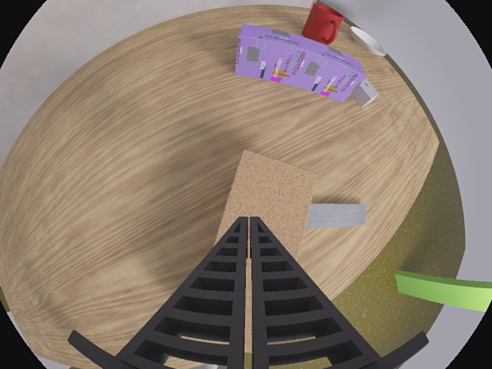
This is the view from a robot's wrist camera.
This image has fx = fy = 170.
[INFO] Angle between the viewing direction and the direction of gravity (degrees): 13
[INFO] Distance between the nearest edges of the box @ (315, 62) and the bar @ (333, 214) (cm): 16.6
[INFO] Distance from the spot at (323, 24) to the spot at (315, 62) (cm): 18.5
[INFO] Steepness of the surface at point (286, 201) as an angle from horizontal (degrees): 0
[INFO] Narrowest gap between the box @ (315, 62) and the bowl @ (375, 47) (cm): 27.0
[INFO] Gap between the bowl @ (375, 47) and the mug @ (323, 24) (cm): 12.5
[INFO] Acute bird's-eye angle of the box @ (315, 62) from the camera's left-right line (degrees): 7
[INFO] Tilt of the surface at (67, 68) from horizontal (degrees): 90
